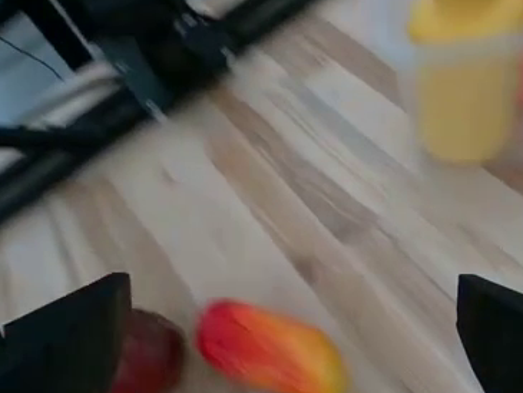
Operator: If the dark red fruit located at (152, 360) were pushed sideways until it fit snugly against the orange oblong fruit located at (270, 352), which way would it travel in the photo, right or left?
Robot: right
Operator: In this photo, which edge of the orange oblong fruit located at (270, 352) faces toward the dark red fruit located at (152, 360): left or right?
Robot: left
